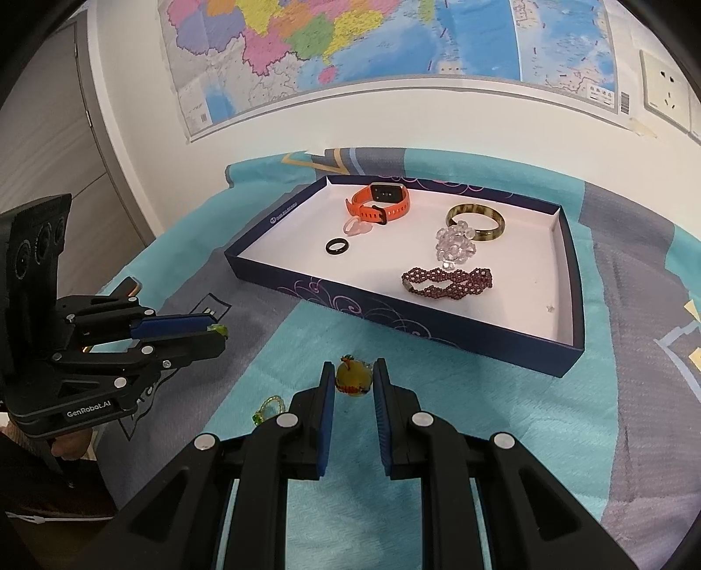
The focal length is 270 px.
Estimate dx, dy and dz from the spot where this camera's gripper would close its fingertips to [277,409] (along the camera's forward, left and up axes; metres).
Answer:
(0.024, 0.048, -0.030)

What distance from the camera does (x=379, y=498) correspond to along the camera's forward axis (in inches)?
4.26

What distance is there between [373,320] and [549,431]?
138 millimetres

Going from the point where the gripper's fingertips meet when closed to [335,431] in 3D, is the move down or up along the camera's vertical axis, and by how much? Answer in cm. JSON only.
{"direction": "down", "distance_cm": 3.6}

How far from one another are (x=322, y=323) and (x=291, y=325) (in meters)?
0.025

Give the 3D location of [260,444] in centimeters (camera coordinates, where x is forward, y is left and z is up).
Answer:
(6.7, 2.6, -4.1)

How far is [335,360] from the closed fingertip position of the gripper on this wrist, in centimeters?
4.5

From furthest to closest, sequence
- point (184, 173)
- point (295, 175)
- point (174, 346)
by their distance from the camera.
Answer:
1. point (184, 173)
2. point (295, 175)
3. point (174, 346)

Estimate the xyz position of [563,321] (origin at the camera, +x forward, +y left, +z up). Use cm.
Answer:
(14.8, -15.1, -1.3)

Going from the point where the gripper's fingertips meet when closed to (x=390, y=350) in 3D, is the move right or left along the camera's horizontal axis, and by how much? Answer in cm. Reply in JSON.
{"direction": "right", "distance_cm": 2.4}

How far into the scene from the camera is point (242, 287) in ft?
0.808

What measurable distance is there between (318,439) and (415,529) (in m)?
0.081

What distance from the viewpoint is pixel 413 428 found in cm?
7.5

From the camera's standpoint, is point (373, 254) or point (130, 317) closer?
point (130, 317)

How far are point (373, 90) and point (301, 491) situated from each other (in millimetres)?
446

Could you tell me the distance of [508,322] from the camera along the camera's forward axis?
0.164m

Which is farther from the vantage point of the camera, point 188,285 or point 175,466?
point 188,285

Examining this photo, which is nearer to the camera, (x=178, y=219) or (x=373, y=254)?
(x=373, y=254)

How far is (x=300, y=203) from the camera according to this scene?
0.312 meters

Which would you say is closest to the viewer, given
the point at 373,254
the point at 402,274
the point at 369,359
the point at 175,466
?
the point at 175,466

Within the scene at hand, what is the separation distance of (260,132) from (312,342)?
48.2cm

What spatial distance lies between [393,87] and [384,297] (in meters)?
0.319

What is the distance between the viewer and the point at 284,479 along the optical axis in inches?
2.38

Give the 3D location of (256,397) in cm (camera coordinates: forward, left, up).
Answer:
(16.2, 6.3, -6.2)

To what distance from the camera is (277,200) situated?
37.8cm

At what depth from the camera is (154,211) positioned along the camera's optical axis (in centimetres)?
105.8

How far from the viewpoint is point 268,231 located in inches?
10.97
